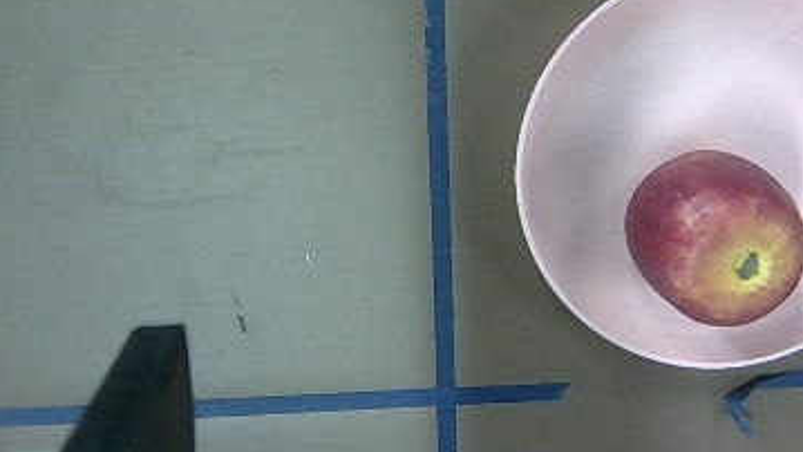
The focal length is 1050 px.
Of the apple and the bowl at pixel (750, 59), the smaller one in real life is the apple.
The way the bowl at pixel (750, 59) must go, vertically in the frame, to land at the apple is down.
to get centred horizontally in the frame, the bowl at pixel (750, 59) needs to go left.
